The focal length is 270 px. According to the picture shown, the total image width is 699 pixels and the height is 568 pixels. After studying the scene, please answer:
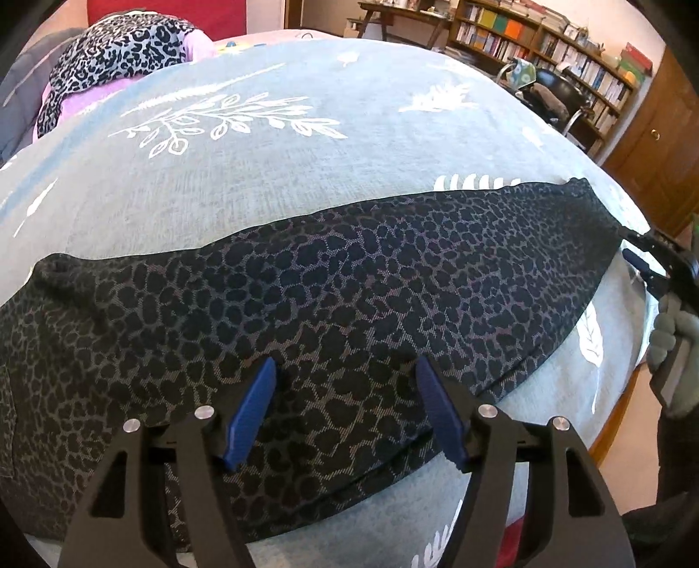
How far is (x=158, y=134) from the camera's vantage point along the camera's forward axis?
9.59 inches

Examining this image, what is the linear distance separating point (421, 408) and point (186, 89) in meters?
0.55

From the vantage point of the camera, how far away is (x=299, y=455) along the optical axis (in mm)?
97

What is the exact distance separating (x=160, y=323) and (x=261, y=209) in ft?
0.37

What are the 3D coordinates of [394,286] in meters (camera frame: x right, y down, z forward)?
(0.026, -0.001, 0.142)

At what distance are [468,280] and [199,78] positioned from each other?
0.55 metres

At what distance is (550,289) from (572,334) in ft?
0.15

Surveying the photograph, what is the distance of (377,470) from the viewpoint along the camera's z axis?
0.318ft

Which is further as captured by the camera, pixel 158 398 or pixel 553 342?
pixel 553 342

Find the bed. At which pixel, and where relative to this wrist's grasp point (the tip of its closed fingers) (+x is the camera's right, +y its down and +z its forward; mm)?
(262, 166), offset (-76, -146, 90)

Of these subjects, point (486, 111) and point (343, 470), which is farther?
point (486, 111)

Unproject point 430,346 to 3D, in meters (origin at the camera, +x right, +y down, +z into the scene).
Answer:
(0.042, 0.029, 0.126)

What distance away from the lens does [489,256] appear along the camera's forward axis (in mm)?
163

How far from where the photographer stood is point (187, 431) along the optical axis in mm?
61

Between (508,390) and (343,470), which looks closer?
(343,470)

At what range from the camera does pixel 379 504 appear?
95 mm

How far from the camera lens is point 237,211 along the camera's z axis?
0.619 ft

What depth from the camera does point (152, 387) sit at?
9.9cm
